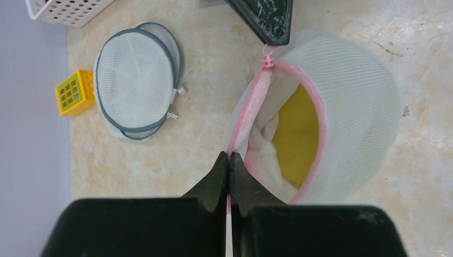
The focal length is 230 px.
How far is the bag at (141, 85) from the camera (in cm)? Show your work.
Real size ≈ 16.8 cm
Edges: (121, 31), (158, 129)
Apparent size = √((158 - 121)² + (129 - 31)²) = 105 px
Depth = focal length × real size / apparent size = 230 × 16.8 / 105 = 36.8 cm
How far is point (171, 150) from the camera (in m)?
0.389
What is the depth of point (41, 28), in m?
0.500
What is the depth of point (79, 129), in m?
0.508
